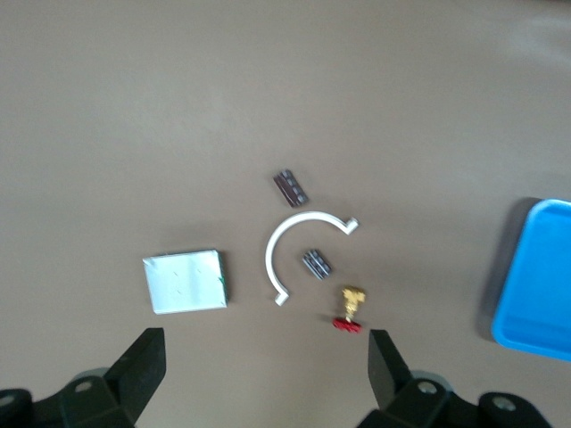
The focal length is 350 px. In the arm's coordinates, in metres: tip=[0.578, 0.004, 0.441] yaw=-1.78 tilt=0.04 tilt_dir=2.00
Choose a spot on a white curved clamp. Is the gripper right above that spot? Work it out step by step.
White curved clamp: at (308, 216)
Spot straight below the gripper: (290, 226)
Gap right in the image ≈ 0.030 m
Gap up in the image ≈ 0.017 m
Image right, in the arm's axes = (cos(yaw), sin(yaw)) = (cos(-1.78), sin(-1.78)) = (-0.208, -0.978)
Image up, in the arm's axes = (-sin(yaw), cos(yaw)) = (0.978, -0.208)
Move = gap right * image right + gap up * image up = 0.030 * (-0.208, -0.978) + 0.017 * (0.978, -0.208) = (0.010, -0.033) m
New position = tip + move = (0.578, 0.004) + (0.010, -0.033) = (0.588, -0.029) m
Distance to move = sqrt(0.010^2 + (-0.033)^2) = 0.034 m
Lined up (within 0.02 m)? 0.034 >= 0.02, so no
